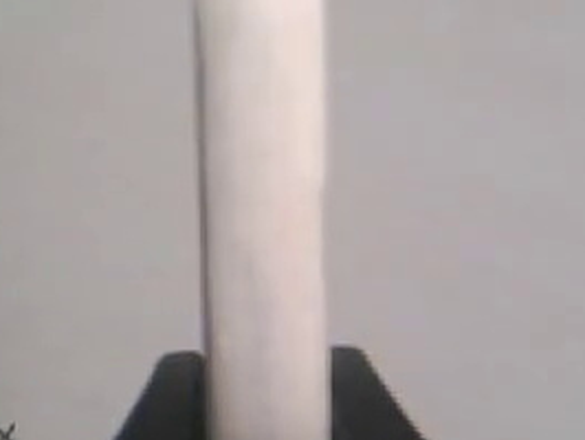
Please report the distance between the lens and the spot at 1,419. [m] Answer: 0.329 metres.
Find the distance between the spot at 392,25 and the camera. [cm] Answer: 32.5 centimetres.
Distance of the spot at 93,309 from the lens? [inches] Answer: Somewhere near 13.0 inches.
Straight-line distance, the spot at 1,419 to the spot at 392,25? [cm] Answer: ~16.7 centimetres
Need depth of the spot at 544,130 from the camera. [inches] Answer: Approximately 12.1 inches.
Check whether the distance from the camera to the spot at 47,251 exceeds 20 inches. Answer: No.
